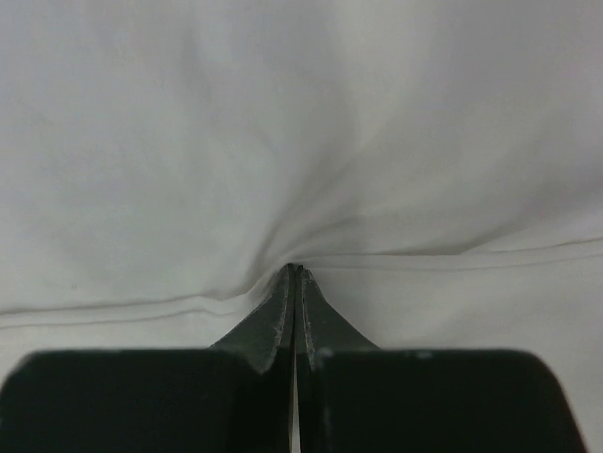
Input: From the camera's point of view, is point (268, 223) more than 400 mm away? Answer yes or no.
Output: No
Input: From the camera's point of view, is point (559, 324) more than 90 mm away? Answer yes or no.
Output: Yes
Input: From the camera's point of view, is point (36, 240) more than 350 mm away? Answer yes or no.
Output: No
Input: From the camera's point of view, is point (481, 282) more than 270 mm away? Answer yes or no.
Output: No
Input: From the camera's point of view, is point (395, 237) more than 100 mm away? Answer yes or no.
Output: Yes
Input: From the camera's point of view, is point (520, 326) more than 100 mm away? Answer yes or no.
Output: Yes
